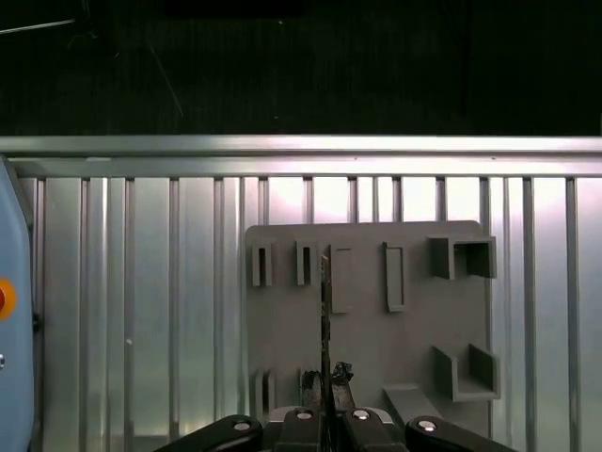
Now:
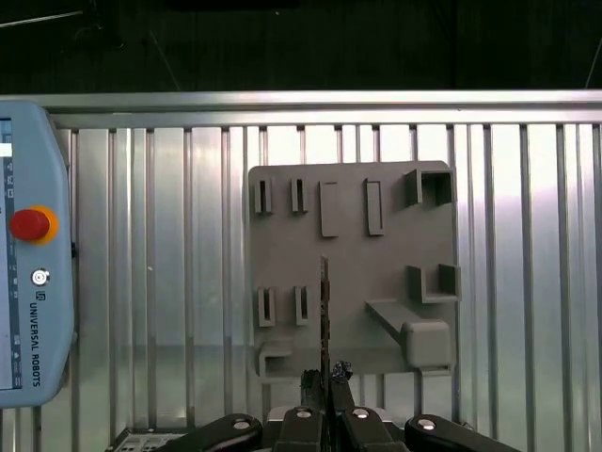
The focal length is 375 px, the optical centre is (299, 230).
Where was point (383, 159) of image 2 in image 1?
[405, 218]
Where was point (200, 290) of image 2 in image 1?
[187, 369]
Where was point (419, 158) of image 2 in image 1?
[448, 217]
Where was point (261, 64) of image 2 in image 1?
[263, 76]
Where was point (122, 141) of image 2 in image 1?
[97, 193]
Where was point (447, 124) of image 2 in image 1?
[480, 176]
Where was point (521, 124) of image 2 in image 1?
[568, 177]
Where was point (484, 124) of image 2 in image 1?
[524, 177]
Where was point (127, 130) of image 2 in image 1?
[103, 180]
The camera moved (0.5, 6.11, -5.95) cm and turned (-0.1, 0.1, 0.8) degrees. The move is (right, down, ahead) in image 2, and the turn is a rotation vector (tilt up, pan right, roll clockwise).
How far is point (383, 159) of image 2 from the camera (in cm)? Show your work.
Same point in image 1: (405, 218)
Lens distortion: small
Without the rotation = (405, 218) rotated by (0.1, -0.1, -0.8) degrees = (404, 216)
Parallax in y = 216 − 159 = 57 px
Pixels from centre = 216 − 230 = -14 px
Depth = (focal length × move down − pixels from centre × move ahead) / parallax = (375 × 6.11 − (-14) × (-5.95)) / 57 = (2291.25 − 83.3) / 57 = 2207.95 / 57 = 38.7 cm
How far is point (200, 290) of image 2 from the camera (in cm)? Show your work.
Same point in image 1: (187, 369)
Lens distortion: small
Without the rotation = (187, 369) rotated by (0.1, -0.1, -0.8) degrees = (188, 370)
Parallax in y = 370 − 290 = 80 px
Pixels from centre = 370 − 230 = 140 px
Depth = (focal length × move down − pixels from centre × move ahead) / parallax = (375 × 6.11 − 140 × (-5.95)) / 80 = (2291.25 − (-833)) / 80 = 3124.25 / 80 = 39.1 cm
